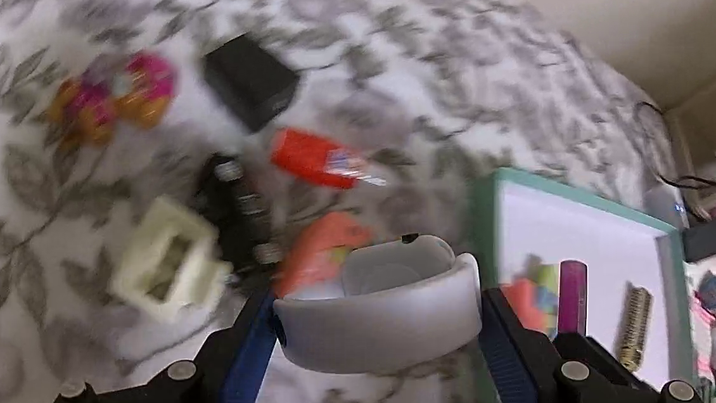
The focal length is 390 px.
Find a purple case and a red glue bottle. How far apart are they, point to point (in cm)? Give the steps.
Purple case: at (573, 296), depth ≈ 16.8 cm
Red glue bottle: at (313, 158), depth ≈ 21.5 cm
Difference in the image plane ≈ 14.8 cm
Depth difference = 21.5 - 16.8 = 4.7 cm
Total distance = √(difference in the image plane² + depth difference²) = √(14.8² + 4.7²) = 15.5 cm
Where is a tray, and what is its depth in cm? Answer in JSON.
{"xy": [484, 242], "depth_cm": 24.4}
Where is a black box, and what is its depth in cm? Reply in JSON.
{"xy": [249, 80], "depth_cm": 20.5}
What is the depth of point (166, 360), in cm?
16.0
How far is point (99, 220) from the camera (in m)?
0.17
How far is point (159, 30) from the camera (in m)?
0.22
